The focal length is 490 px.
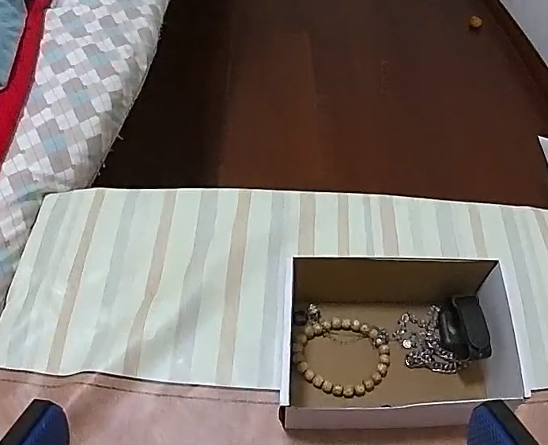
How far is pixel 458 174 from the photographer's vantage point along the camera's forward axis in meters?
1.134

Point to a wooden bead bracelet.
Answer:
(341, 358)

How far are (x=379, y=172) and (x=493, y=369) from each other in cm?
81.4

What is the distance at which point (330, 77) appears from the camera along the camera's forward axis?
4.469 feet

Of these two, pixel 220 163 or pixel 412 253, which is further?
pixel 220 163

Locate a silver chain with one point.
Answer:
(428, 350)

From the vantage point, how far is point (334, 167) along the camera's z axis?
114.3cm

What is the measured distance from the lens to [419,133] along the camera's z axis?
1.221 metres

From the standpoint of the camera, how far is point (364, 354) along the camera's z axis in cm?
39.4

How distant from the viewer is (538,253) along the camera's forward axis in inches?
17.96

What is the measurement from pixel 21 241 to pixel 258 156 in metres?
0.759

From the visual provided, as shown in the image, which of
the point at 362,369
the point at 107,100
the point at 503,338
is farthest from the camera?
the point at 107,100

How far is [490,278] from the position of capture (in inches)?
14.98

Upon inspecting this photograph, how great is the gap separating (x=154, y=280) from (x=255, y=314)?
0.333 ft

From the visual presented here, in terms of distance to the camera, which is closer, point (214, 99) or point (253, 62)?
point (214, 99)

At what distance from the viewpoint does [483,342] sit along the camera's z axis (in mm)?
339

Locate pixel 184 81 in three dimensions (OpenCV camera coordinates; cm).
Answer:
(-25.7, -41.5, 135.9)

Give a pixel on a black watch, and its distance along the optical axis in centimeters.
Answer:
(465, 328), 35.0 centimeters

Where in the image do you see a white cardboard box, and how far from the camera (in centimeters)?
[388,415], 31.4 centimeters

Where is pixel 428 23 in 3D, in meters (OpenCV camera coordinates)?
(0.554, -0.723, 1.581)

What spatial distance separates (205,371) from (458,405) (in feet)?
0.672
